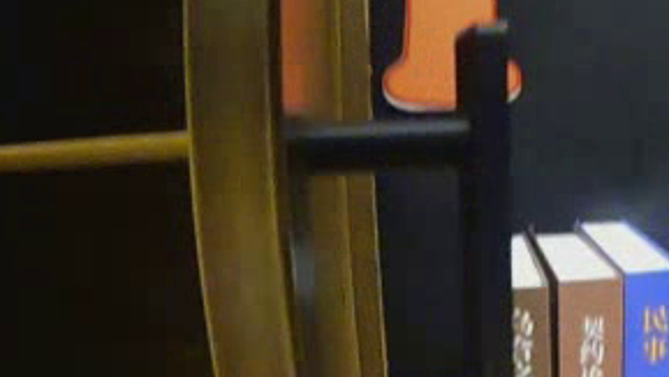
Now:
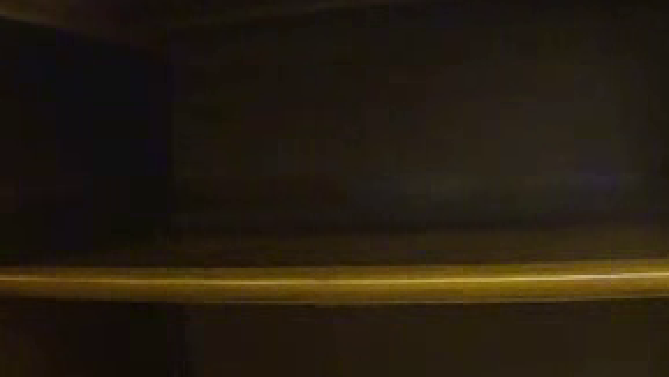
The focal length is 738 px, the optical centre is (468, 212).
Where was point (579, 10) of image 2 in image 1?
out of view
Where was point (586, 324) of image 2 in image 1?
hidden
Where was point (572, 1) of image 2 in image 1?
out of view
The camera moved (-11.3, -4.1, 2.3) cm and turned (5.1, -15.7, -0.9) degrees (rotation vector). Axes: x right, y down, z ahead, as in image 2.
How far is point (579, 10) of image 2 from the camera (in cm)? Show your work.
Same point in image 1: out of view, so can't triangulate
Depth by eye: about 61.8 cm
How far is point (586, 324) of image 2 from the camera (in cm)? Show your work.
Same point in image 1: hidden, so can't triangulate
Depth by eye: about 64.4 cm
